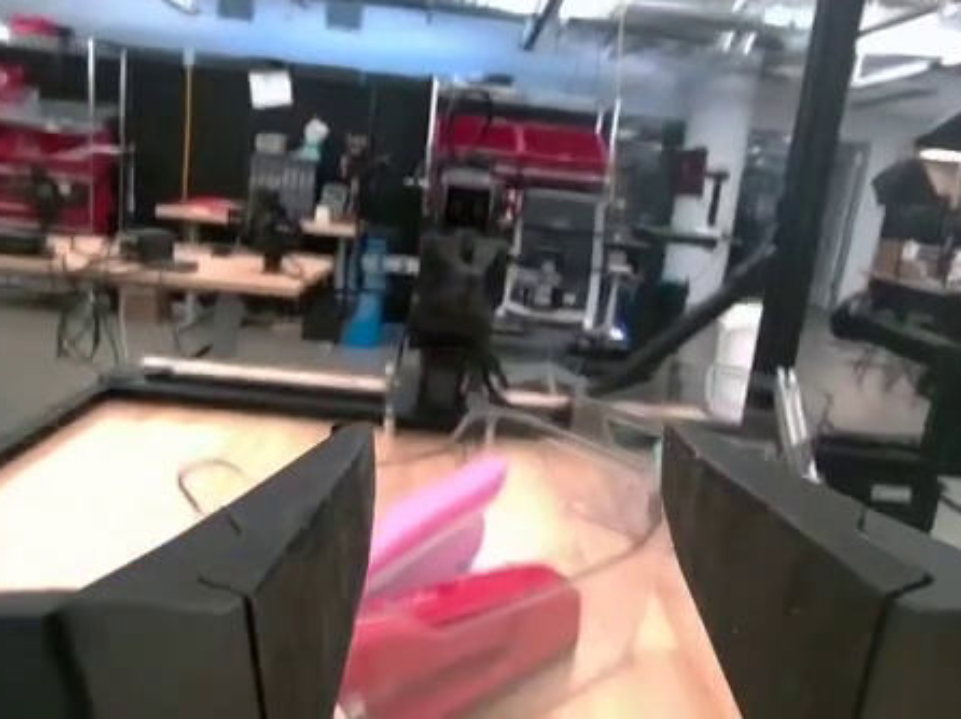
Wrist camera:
### Please report the distance between the lens and the red stapler. Use meters. Roughly is fine.
Depth: 0.34 m.

### How should I move — left/right, up/down — so the gripper aims at the red stapler? Use meters. Roughly is fine.
The offset is 0.01 m to the left and 0.19 m down.

